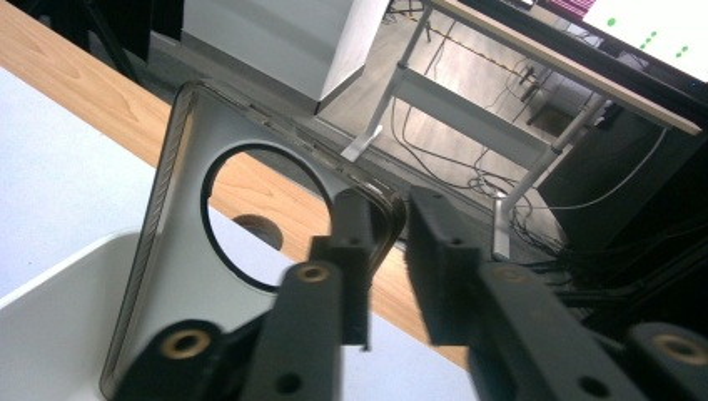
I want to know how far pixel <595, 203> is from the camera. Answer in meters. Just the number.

1.47

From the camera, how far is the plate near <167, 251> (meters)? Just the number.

0.13

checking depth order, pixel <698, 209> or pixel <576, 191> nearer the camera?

pixel <698, 209>

